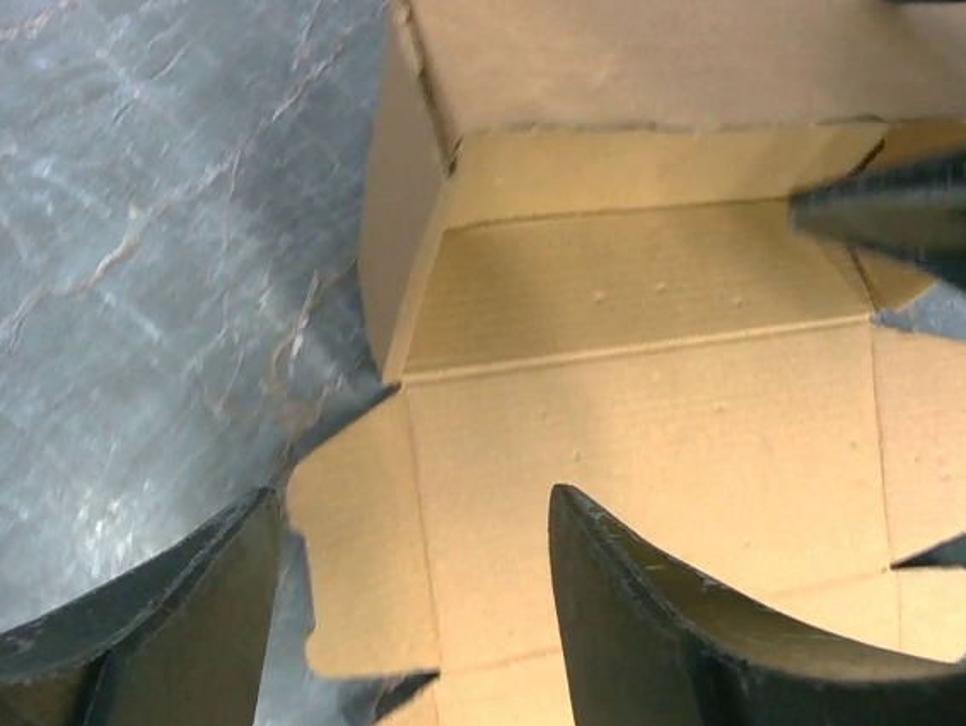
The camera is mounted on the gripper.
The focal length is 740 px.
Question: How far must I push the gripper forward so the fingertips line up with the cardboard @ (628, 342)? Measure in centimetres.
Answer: Approximately 8.7 cm.

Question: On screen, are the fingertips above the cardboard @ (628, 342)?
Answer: No.

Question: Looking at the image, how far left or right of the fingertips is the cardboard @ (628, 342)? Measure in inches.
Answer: Looks like 2.7 in to the right.

